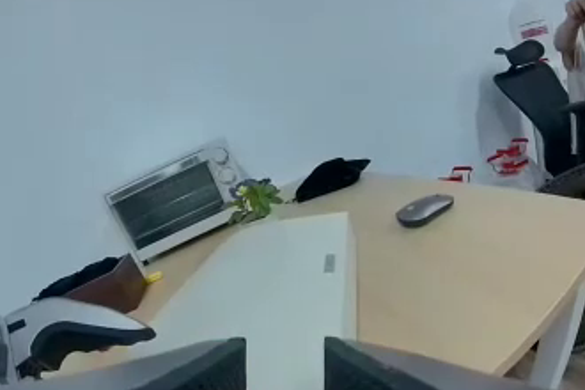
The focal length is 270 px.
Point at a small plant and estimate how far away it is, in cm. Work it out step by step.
Pixel: (254, 197)
Opposite edges: (234, 201), (280, 201)
Span in pixels = 280 - 234 = 46 px
Actual span ≈ 9.3 cm
Depth = focal length × actual span / span in pixels = 270 × 9.3 / 46 = 54.6 cm
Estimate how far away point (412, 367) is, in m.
0.075
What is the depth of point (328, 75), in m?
1.085
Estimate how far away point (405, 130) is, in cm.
122.2
